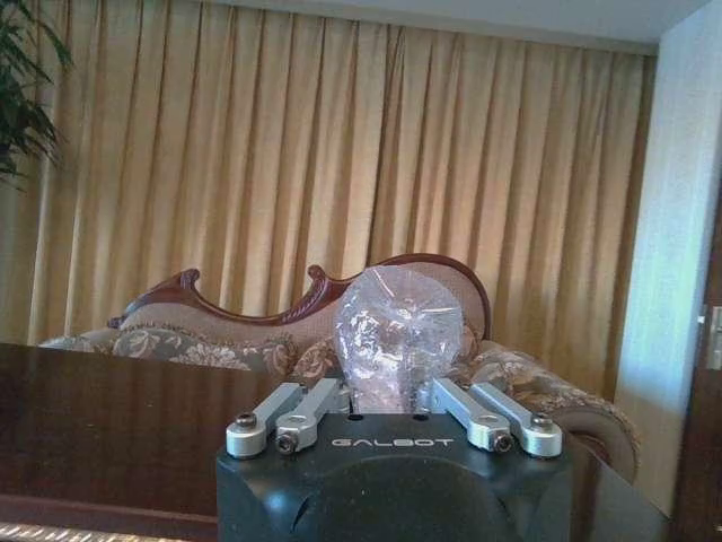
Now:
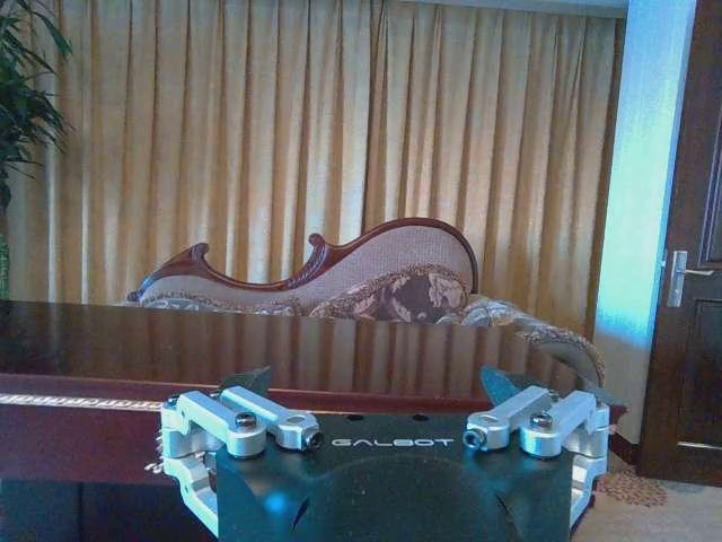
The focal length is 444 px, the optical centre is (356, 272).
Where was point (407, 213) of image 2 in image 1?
[416, 249]
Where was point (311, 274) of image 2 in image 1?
[309, 309]
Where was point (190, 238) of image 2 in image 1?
[184, 263]
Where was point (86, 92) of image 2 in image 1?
[88, 105]
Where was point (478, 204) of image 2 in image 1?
[493, 242]
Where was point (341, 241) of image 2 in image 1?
[343, 274]
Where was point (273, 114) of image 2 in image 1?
[280, 137]
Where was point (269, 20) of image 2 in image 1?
[281, 41]
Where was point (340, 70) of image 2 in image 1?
[352, 95]
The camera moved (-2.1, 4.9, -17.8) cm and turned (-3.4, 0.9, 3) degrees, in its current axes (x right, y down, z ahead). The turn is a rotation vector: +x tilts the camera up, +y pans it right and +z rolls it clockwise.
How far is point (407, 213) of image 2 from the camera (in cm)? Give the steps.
Match in image 1: (416, 249)
Lens distortion: small
Without the rotation = (416, 249) rotated by (3.4, -0.9, -3) degrees = (407, 220)
Disparity in y = 220 − 213 = 7 px, too small to triangulate
Estimated depth ≈ 274.0 cm
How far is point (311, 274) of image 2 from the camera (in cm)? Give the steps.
Match in image 1: (309, 309)
Lens distortion: small
Without the rotation = (309, 309) rotated by (3.4, -0.9, -3) degrees = (303, 285)
Disparity in y = 285 − 274 = 11 px
Pixels from centre = 285 − 272 = 13 px
Depth = (focal length × move down − pixels from centre × move ahead) / disparity = (444 × 4.9 − 13 × (-17.8)) / 11 = (2175.6 − (-231.4)) / 11 = 2407 / 11 = 218.8 cm
